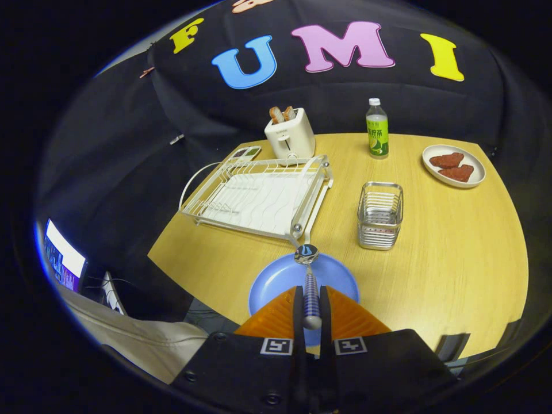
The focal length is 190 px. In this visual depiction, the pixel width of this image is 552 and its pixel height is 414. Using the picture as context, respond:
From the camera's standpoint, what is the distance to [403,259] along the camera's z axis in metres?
0.260

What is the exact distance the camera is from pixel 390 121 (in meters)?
0.589

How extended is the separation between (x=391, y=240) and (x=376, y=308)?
0.132m

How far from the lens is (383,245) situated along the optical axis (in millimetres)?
278

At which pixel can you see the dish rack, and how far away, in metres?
[255,198], 0.553 metres

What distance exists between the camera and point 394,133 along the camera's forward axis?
62.4 centimetres

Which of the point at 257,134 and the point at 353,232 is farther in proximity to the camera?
the point at 257,134

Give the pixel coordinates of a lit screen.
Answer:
(62, 258)

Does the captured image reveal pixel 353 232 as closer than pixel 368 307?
No

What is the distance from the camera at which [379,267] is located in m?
0.273

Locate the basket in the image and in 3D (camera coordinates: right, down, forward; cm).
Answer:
(380,215), at (20.4, 1.8, 33.1)

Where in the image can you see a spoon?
[310,284]

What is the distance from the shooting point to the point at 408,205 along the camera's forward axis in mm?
332

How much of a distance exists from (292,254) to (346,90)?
0.702 metres

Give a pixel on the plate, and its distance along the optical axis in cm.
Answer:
(277, 282), 33.0 cm

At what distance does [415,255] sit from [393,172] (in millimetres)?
276

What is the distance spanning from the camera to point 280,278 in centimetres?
33.4

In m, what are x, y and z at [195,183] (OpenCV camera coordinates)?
(-0.543, -0.178, 1.176)

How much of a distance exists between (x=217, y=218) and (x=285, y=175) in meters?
0.258

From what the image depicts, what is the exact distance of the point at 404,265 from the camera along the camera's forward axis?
9.88 inches

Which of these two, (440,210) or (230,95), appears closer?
(440,210)

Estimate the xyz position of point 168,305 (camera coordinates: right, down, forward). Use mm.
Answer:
(-911, 842, 1104)

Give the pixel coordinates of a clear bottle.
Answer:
[377, 135]
